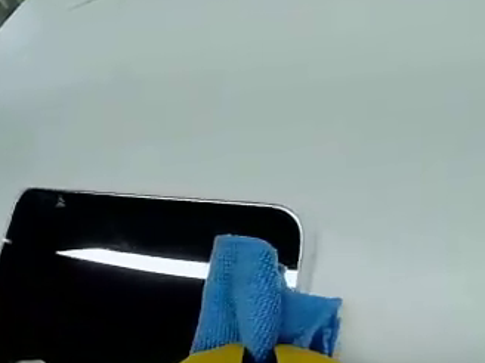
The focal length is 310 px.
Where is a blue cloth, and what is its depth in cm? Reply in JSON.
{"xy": [249, 304], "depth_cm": 10.4}
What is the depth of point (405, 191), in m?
0.134
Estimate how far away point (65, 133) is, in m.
0.209
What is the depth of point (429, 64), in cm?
15.7
